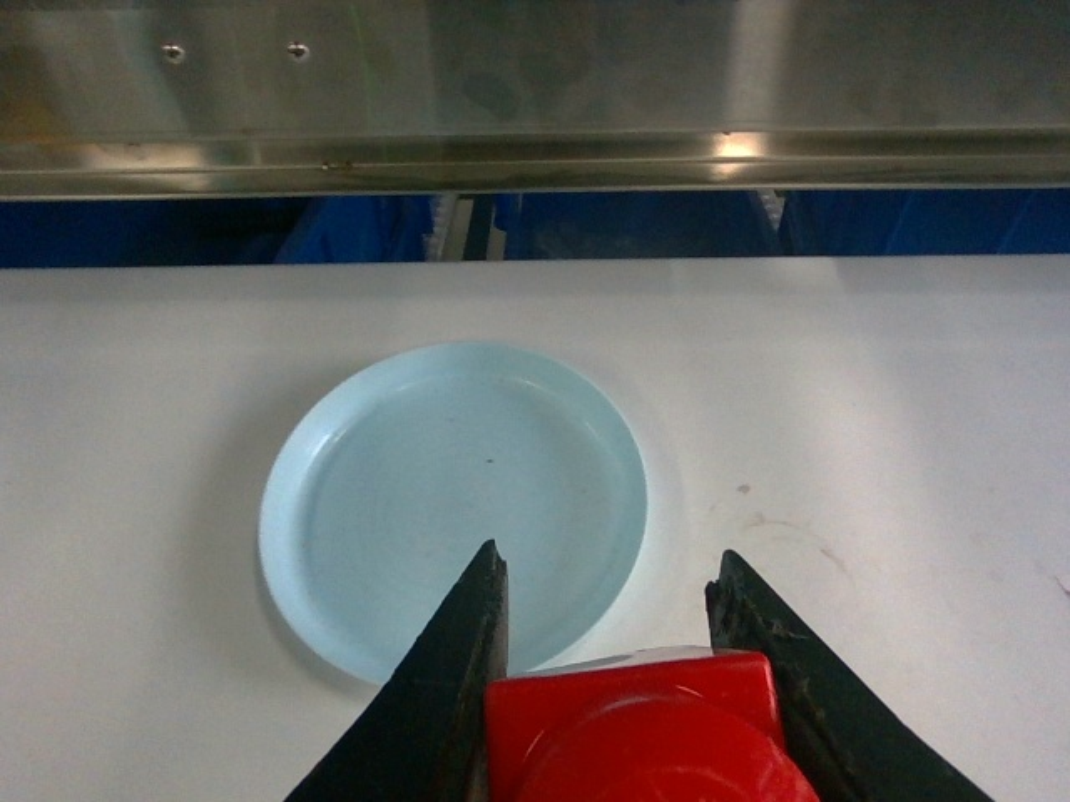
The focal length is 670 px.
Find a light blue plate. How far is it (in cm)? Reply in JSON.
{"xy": [452, 446], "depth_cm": 35.6}
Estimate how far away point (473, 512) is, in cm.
33.4
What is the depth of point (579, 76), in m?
0.31
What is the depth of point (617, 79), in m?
0.31
